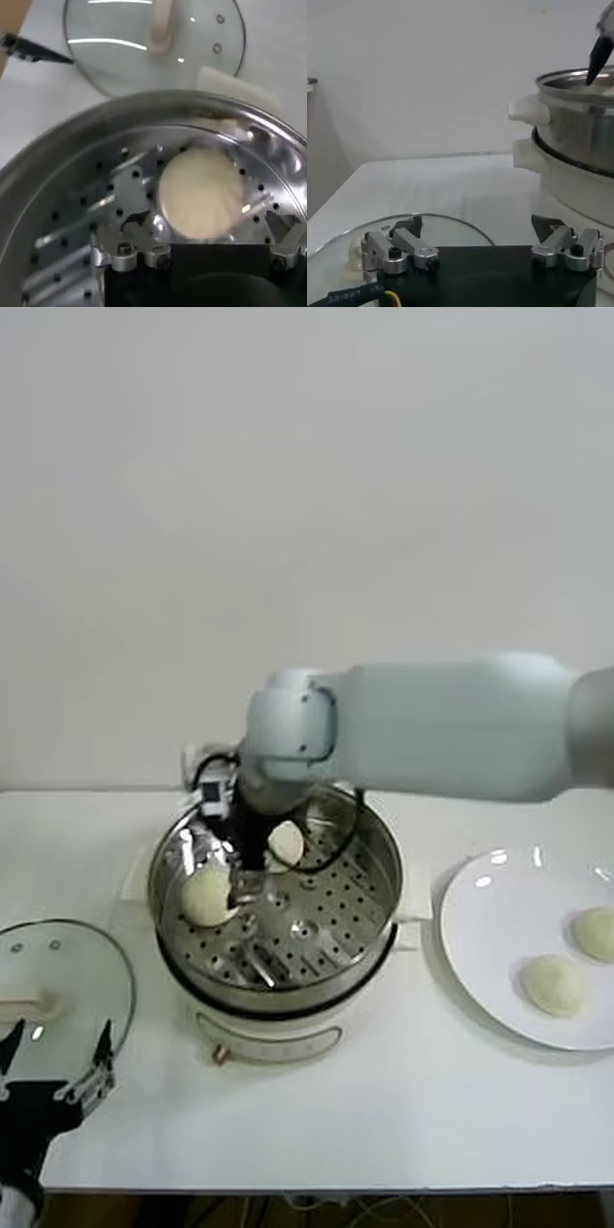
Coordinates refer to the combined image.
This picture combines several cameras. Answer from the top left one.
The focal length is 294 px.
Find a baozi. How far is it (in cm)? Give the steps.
Position in the image: (199, 195)
Edges: (156, 192), (245, 192)
Apparent size = 245 − 156 = 89 px
Real size ≈ 7.5 cm
Depth = focal length × real size ÷ apparent size = 294 × 7.5 ÷ 89 = 24.8 cm
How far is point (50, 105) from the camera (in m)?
0.405
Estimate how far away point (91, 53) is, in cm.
42.7
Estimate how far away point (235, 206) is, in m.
0.241
